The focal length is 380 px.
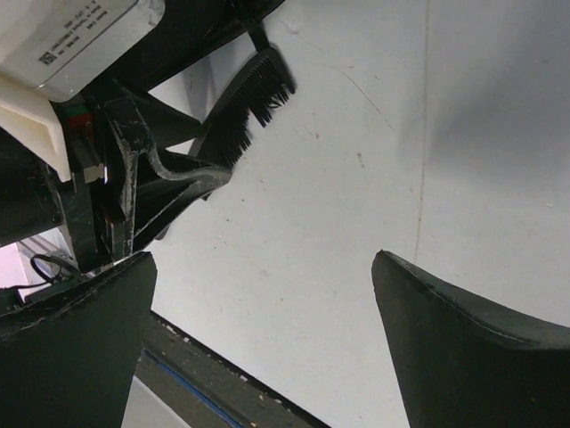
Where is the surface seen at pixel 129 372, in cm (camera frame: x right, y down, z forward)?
(-4.9, 5.0, 11.8)

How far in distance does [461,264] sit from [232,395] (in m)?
0.24

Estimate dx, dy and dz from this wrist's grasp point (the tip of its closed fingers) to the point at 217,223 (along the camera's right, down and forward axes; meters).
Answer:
(-0.040, -0.011, 0.122)

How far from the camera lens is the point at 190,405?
1.266ft

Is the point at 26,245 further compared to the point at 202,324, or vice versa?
the point at 26,245

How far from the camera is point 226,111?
22.9 cm

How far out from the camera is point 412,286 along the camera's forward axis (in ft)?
0.36

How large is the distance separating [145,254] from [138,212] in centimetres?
6.0

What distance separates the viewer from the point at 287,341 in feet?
0.85

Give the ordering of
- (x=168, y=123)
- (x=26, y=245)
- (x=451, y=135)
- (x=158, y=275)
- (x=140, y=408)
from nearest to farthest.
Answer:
(x=451, y=135) → (x=168, y=123) → (x=158, y=275) → (x=140, y=408) → (x=26, y=245)

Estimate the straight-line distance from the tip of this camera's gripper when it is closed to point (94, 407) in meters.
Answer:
0.07

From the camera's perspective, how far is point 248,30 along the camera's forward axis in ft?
0.64

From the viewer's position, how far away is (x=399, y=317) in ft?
0.40

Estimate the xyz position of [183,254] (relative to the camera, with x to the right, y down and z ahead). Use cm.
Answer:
(-8.5, 3.4, 31.5)

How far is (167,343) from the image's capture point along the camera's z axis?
38.5cm

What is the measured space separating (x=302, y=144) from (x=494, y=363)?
0.15 m

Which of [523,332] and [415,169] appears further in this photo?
[415,169]

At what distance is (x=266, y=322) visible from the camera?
0.27 metres

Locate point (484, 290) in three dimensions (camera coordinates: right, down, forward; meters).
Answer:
(0.084, 0.032, 0.165)

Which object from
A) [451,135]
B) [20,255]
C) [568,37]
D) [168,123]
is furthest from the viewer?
[20,255]

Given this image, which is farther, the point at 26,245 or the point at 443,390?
the point at 26,245

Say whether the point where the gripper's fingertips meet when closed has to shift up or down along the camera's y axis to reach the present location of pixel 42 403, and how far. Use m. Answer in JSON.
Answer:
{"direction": "down", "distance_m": 0.019}

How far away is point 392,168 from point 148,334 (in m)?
0.34

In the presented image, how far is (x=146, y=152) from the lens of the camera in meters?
0.13

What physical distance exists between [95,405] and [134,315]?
0.03 metres

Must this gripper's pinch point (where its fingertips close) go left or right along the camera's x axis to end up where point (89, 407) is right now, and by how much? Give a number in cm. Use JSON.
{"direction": "left", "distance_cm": 3.9}

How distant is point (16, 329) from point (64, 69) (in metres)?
0.07
